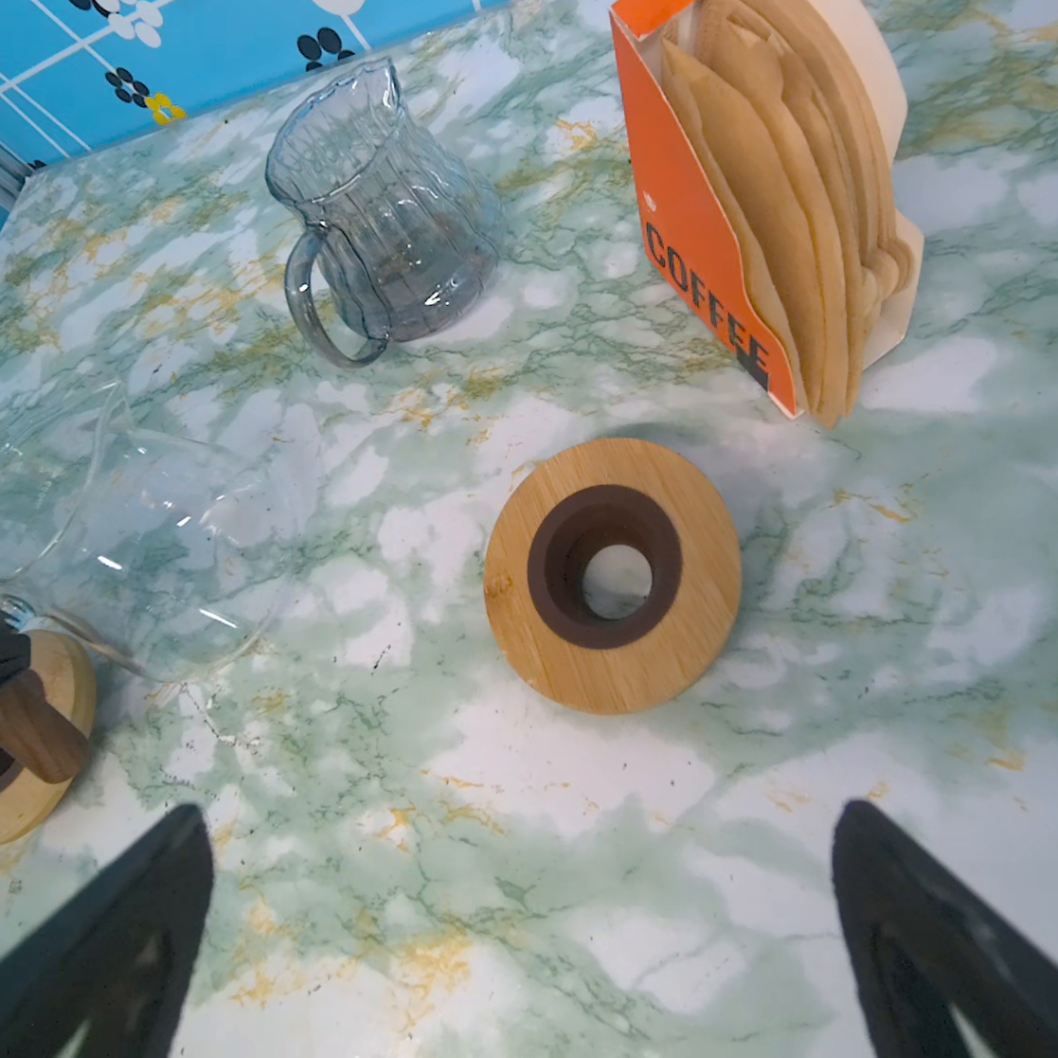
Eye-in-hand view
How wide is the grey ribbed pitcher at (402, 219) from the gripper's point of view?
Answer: 4.1 inches
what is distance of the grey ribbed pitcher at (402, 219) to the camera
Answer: 11.9 inches
